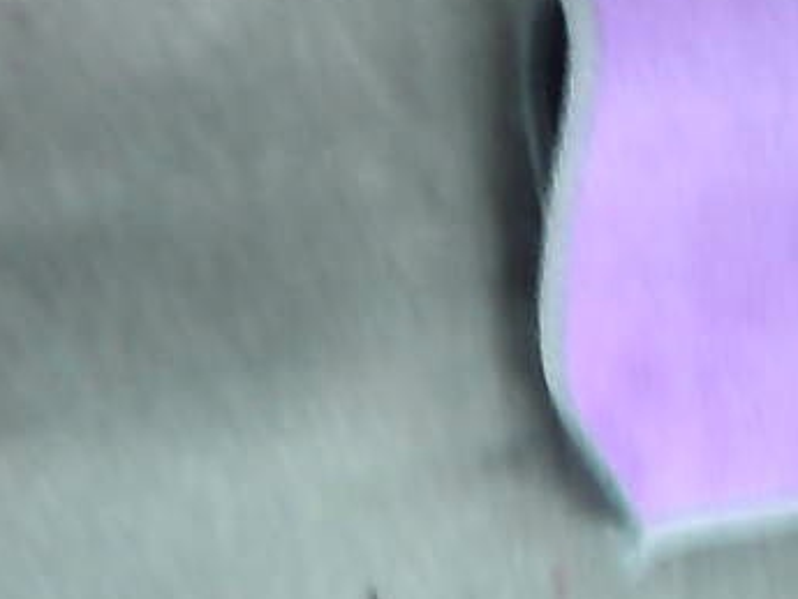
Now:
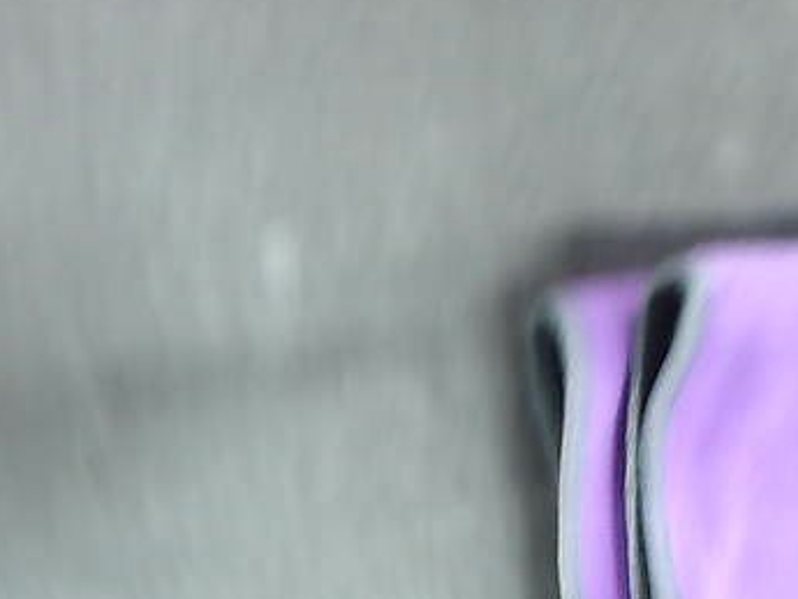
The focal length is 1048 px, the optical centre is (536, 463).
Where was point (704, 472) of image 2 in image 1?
[708, 202]
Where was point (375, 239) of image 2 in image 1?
out of view
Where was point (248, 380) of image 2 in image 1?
[177, 32]
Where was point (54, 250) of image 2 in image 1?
out of view
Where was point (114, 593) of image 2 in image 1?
[13, 277]
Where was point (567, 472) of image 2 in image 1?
[555, 185]
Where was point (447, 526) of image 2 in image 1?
[411, 240]
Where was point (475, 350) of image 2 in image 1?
[454, 30]
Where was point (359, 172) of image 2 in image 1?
out of view
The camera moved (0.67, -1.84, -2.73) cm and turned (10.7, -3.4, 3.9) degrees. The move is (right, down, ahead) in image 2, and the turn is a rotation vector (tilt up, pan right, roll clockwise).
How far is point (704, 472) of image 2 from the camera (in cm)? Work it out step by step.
Same point in image 1: (708, 202)
Lens distortion: small
With the camera's turn undone = (708, 202) rotated by (-10.7, 3.4, -3.9) degrees = (755, 388)
Disparity in y = 388 − 472 = -84 px
Pixels from centre = 388 − 463 = -75 px
Depth = (focal length × move down − pixels from centre × move ahead) ÷ disparity = (1048 × (-1.84) − (-75) × (-2.73)) ÷ (-84) = (-1928.32 − 204.75) ÷ (-84) = -2133.07 ÷ (-84) = 25.4 cm
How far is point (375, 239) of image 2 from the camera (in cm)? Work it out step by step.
Same point in image 1: out of view, so can't triangulate
Depth by eye ≈ 24.8 cm
